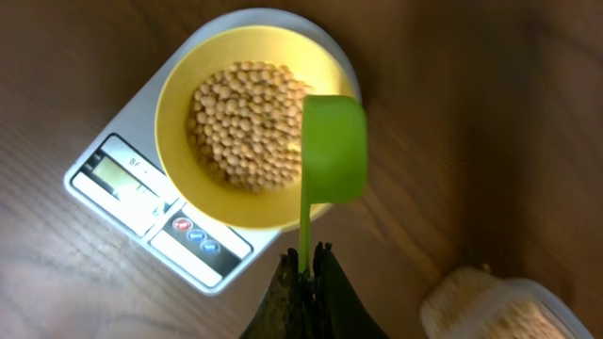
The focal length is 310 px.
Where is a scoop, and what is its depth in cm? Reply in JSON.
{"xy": [334, 127], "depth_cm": 10.8}
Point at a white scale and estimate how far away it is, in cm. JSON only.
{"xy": [116, 180], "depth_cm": 22.8}
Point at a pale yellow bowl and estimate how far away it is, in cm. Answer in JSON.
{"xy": [262, 211], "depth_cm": 20.3}
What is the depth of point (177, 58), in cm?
21.6
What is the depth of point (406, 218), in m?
0.297
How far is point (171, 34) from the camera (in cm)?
23.3
